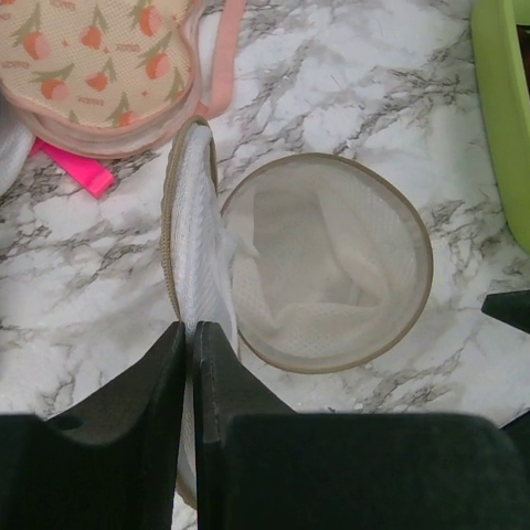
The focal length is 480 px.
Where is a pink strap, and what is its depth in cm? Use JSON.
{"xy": [229, 30], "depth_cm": 47.3}
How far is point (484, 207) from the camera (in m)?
0.481
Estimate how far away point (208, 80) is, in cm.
46.3
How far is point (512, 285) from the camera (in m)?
0.472
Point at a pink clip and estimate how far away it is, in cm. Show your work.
Position in the image: (88, 171)
Opposite edges: (36, 140), (108, 187)
Size in the image = sqrt((108 - 36)**2 + (187 - 140)**2) = 86 px
Actual size ~ 7.7 cm
Depth = focal length * actual size / size in the image = 480 * 7.7 / 86 = 43.0 cm
